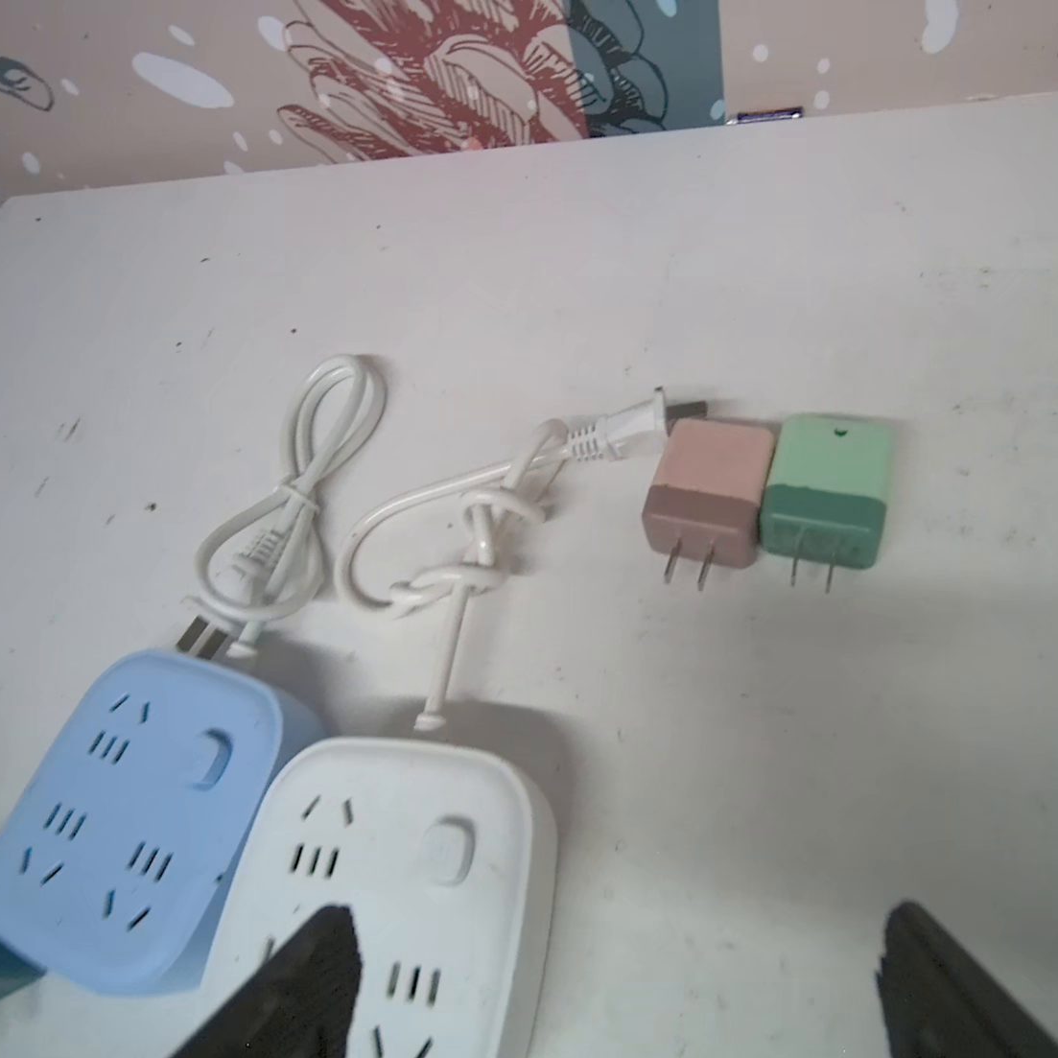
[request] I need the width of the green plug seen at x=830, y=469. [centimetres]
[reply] 4.0 cm.
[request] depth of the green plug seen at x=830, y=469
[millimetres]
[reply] 226 mm.
